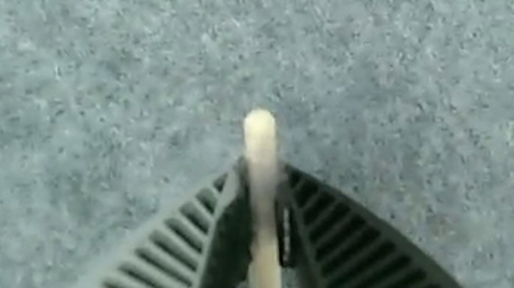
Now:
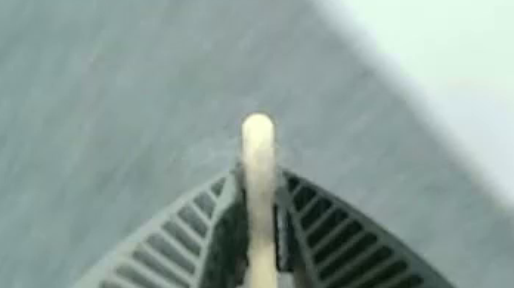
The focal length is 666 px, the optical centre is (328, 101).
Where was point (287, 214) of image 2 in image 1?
on the gripper
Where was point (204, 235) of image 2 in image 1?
on the gripper
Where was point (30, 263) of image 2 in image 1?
[211, 75]
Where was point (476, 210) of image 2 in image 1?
out of view
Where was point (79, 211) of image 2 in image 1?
[274, 12]
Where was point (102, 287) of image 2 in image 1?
on the gripper
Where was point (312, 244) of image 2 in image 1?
on the gripper
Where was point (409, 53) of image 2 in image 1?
out of view
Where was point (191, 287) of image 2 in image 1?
on the gripper
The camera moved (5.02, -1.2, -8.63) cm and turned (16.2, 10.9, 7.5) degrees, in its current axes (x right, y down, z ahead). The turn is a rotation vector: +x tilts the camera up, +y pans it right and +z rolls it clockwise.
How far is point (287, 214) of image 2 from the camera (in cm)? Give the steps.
Match in image 1: it moves with the camera, so can't triangulate
Depth ~ 11.9 cm
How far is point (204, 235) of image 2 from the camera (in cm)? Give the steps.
Match in image 1: it moves with the camera, so can't triangulate
Depth ~ 10.9 cm
